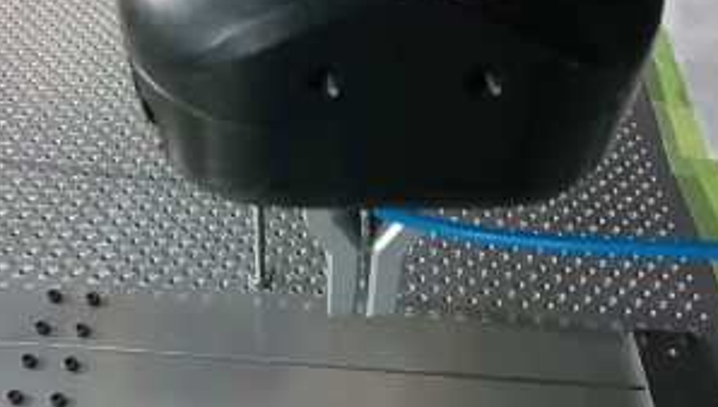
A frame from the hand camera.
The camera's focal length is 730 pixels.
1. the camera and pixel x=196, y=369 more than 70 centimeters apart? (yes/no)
No
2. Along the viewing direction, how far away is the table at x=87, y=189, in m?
0.643 meters
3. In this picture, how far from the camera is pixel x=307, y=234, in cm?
62.9 centimeters
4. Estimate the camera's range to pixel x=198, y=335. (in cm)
54.2 centimeters
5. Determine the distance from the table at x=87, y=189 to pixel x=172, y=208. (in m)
0.081 meters
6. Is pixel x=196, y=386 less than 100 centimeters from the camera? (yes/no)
Yes
